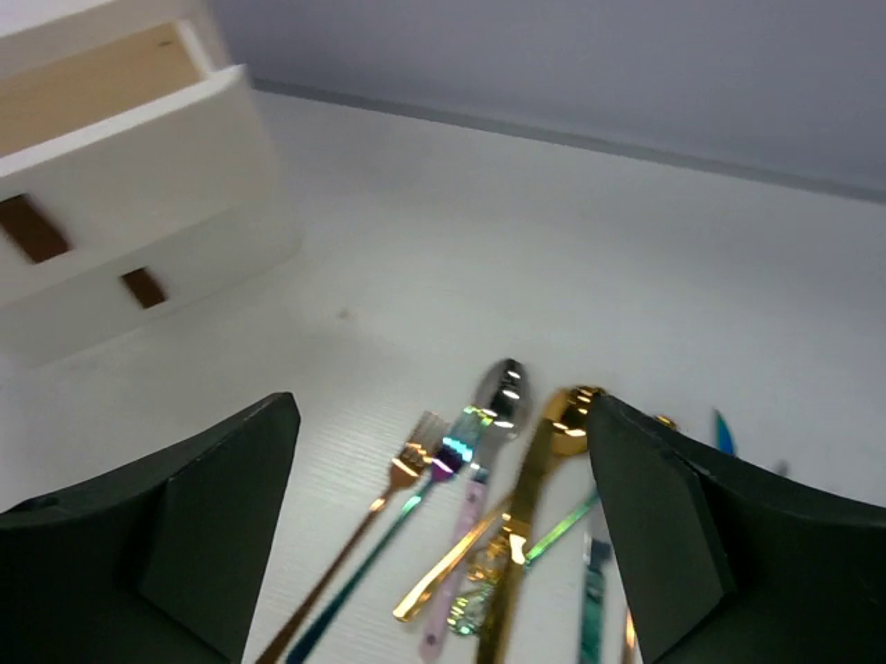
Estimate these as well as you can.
The forward distance from the fingertips along the gripper's pointing direction to the eating utensils at (478, 526) is 62 mm.
Measured left/right from the fingertips, the eating utensils at (478, 526) sit 27 mm to the right.
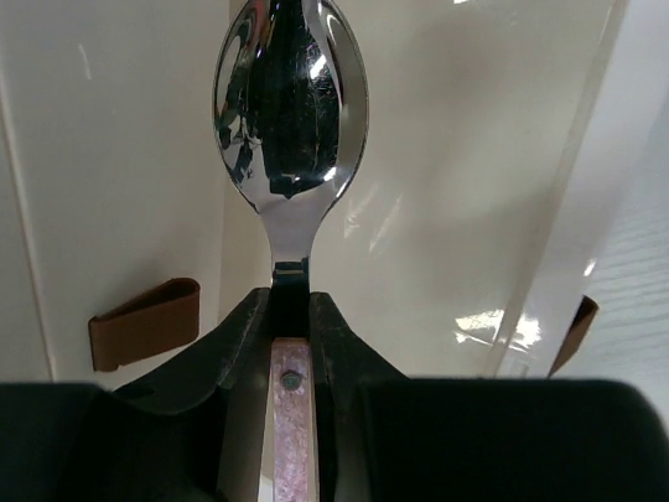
The forward distance from the fingertips along the gripper's pointing direction to the spoon at (290, 113) is 15 mm.
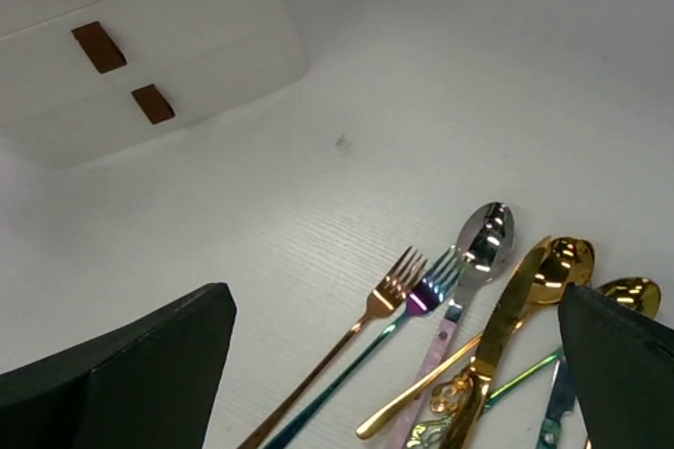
The forward distance from the fingertips along the gripper's pointing direction to the gold knife at (486, 374) is 87 mm.
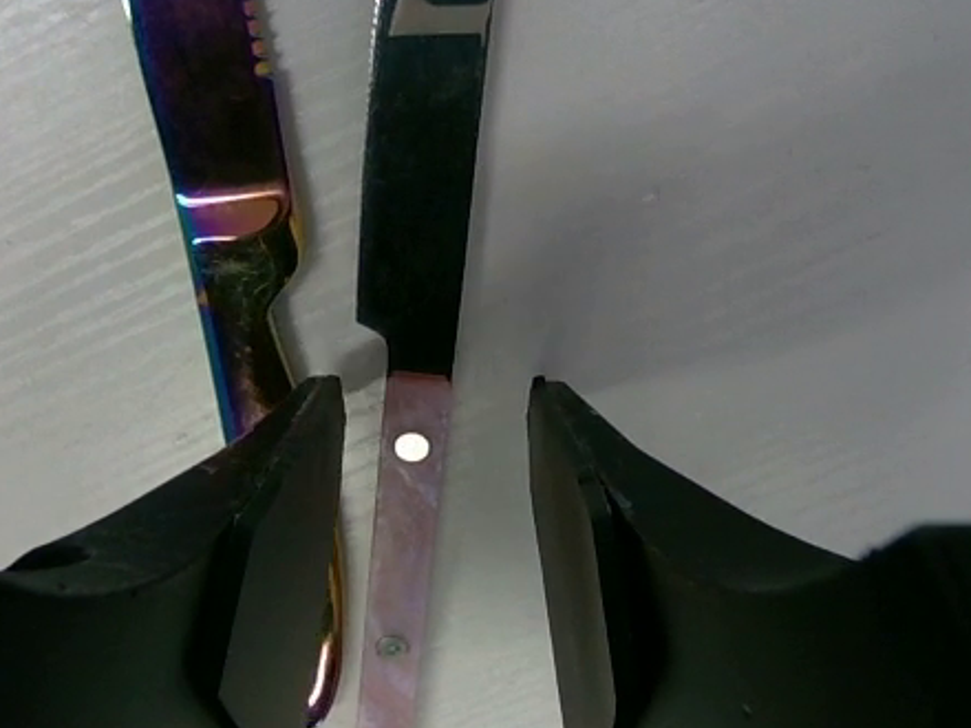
The forward distance from the fingertips along the gripper's pointing direction to the purple iridescent knife at (197, 82) is 26 mm.
